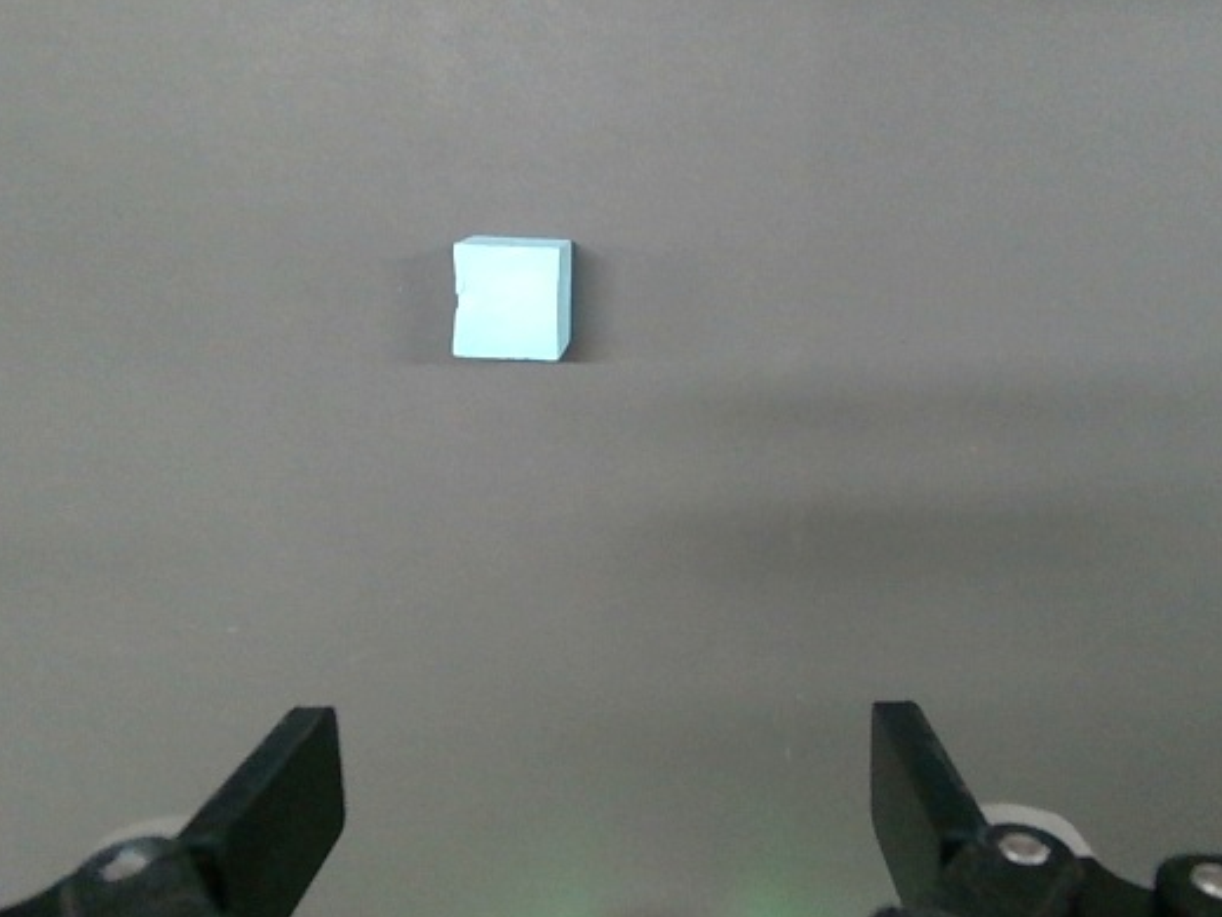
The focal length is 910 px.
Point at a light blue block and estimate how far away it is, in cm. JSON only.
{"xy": [511, 278], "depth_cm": 49.0}
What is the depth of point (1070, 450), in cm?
57.2
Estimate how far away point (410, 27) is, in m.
0.507
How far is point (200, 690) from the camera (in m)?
0.618
